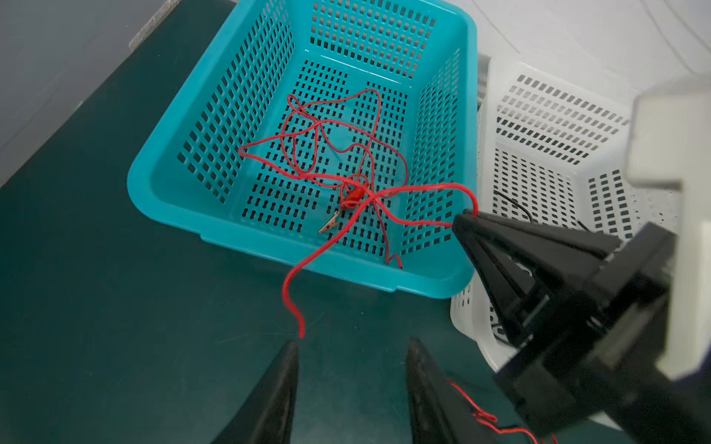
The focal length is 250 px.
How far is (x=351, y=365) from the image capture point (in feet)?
0.815

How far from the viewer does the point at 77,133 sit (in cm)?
28.3

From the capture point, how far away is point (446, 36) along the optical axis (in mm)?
335

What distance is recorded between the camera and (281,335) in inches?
9.72

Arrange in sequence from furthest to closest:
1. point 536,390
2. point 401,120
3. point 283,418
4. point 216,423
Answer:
point 401,120 > point 216,423 > point 536,390 > point 283,418

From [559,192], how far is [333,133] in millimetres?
352

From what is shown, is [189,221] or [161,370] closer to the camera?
[189,221]

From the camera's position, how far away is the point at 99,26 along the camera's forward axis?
320mm

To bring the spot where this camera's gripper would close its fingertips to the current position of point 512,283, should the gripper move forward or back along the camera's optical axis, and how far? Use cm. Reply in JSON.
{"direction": "forward", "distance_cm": 6.1}

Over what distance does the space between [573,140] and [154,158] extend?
1.664ft

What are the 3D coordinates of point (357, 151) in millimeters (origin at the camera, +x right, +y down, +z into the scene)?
(9, -80, 344)

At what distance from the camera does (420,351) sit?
83mm

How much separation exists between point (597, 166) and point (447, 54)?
0.277m

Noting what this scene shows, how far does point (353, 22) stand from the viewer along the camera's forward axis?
1.151 ft

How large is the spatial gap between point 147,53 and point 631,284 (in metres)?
0.516

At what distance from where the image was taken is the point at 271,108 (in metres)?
0.330

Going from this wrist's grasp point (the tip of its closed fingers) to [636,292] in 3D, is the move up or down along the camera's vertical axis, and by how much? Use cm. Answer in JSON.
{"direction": "up", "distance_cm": 2.0}

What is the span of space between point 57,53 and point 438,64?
1.540ft

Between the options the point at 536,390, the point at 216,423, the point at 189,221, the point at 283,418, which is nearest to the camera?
the point at 283,418

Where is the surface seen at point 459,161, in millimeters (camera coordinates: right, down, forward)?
(103, -46, 238)

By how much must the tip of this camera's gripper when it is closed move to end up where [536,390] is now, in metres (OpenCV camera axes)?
(0.081, 0.021, 0.013)

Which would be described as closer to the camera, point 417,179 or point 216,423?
point 216,423

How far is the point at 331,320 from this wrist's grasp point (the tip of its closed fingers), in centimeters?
17.5

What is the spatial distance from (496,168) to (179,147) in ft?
1.293

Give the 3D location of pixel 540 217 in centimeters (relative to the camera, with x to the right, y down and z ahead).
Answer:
(26.9, 0.6, 35.2)

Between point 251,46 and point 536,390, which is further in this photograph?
point 251,46

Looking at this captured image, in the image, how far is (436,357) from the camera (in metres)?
0.265
